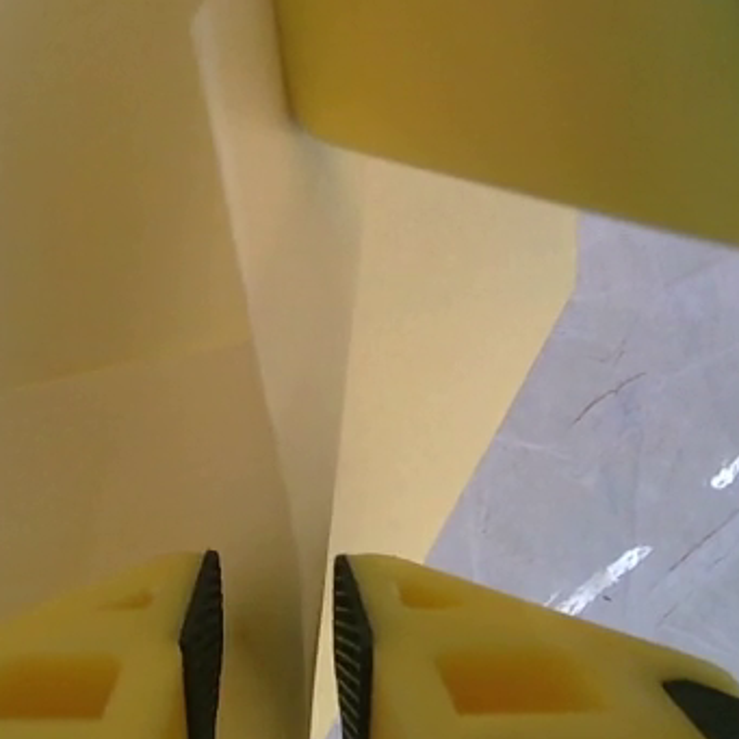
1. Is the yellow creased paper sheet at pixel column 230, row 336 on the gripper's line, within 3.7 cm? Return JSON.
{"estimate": true}
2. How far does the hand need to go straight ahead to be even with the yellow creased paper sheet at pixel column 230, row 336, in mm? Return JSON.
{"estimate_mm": 27}
